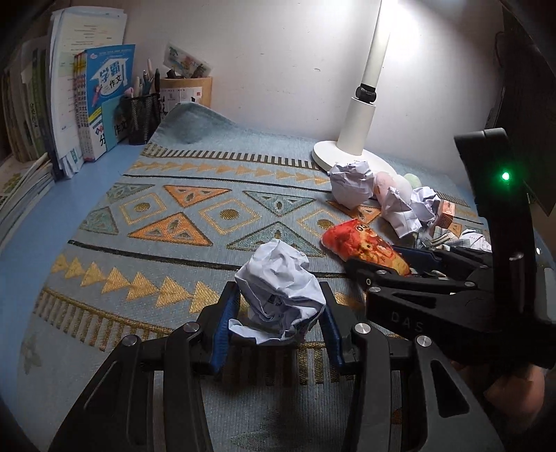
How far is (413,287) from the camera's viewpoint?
0.106 m

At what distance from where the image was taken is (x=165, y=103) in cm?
26.7

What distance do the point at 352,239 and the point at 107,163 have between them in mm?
374

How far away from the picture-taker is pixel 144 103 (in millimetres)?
272

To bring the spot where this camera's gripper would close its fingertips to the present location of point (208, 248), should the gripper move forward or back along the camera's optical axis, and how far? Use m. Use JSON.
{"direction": "forward", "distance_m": 0.042}

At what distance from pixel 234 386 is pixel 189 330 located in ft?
0.198

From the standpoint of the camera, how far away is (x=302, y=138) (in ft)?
1.279

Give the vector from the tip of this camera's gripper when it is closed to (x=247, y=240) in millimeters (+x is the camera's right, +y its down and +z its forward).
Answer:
(-24, -28, 57)

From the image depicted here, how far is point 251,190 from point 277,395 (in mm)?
206

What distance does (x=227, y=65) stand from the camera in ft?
0.967

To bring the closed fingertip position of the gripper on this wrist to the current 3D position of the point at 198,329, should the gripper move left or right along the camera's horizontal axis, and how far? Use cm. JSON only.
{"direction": "left", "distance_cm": 3.0}

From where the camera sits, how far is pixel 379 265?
0.480 feet

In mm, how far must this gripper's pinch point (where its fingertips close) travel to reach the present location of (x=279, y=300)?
36

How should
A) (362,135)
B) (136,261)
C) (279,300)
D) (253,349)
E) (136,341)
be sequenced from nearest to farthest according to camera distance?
(136,341) → (279,300) → (253,349) → (136,261) → (362,135)

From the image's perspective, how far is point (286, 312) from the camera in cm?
9.2

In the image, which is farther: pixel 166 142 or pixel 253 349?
pixel 166 142

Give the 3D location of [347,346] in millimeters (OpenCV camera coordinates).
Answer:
(26, 42, 67)

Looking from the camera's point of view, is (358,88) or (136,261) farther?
(358,88)

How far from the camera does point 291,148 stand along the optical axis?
0.352 m

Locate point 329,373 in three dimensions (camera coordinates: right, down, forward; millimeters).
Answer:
(35, 91, 112)

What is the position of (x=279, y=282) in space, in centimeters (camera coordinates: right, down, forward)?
(0.2, 2.3, 9.7)

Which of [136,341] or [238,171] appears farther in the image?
[238,171]

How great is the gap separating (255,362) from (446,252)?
167 millimetres

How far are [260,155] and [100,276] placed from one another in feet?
0.888

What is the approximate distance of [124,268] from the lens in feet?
0.465

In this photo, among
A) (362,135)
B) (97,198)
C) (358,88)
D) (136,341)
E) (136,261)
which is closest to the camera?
(136,341)

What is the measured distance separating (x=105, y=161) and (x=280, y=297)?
0.374 metres
